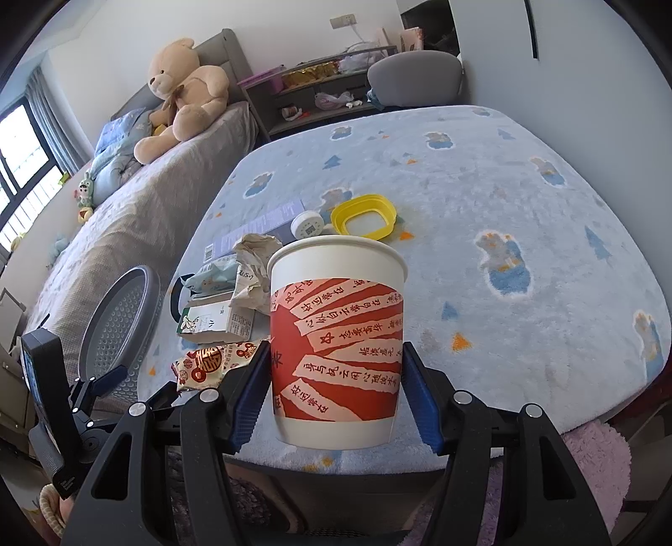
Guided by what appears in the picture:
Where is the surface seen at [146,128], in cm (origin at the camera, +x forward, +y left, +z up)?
(120.0, 133.8, 107.6)

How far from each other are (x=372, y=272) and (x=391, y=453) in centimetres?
13.8

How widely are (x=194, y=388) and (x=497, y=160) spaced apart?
0.500 metres

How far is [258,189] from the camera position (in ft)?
1.470

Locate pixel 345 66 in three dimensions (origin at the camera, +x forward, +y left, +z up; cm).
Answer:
(120.3, -5.6, 134.5)

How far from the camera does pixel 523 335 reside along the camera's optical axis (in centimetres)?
16.9

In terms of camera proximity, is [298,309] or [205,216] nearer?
[298,309]

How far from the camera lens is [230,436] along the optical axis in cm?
6.0

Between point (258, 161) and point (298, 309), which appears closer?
point (298, 309)

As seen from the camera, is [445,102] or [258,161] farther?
[445,102]

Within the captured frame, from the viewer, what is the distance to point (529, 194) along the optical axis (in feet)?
0.848

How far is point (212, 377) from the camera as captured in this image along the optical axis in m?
0.202

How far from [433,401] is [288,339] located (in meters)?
0.056

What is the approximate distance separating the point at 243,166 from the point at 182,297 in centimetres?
39.0

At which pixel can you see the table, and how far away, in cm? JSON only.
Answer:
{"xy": [525, 201], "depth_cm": 25.3}

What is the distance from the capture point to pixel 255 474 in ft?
1.521

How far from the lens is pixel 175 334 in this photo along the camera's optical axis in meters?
0.282

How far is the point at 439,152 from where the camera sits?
366mm
